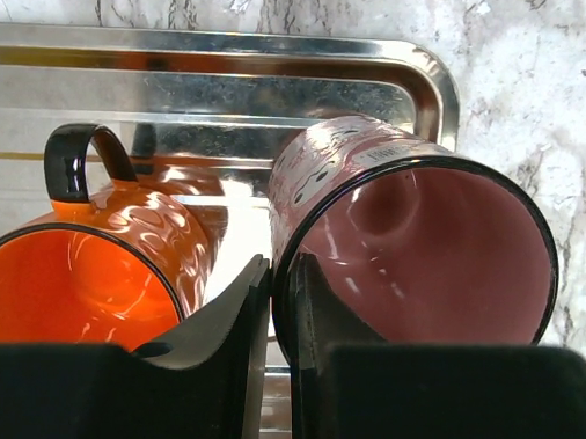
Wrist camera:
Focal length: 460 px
Has the spot at pixel [374, 102] got more than 0.3 m of space between it and the camera? Reply YES or NO.
=> NO.
Has the spot at pixel [26, 317] got more than 0.4 m of space between it and the camera? Reply YES or NO.
=> NO.
Has the spot at pixel [563, 198] got more than 0.11 m of space between it and the camera? Reply YES or NO.
=> YES.
Has the spot at pixel [53, 148] got more than 0.41 m of space between it and the camera? Reply YES or NO.
=> NO.
Has the spot at pixel [59, 262] got more than 0.36 m of space between it and the camera? Reply YES or NO.
=> NO.
Has the spot at pixel [319, 116] got more than 0.31 m of space between it and the camera? Reply YES or NO.
=> NO.
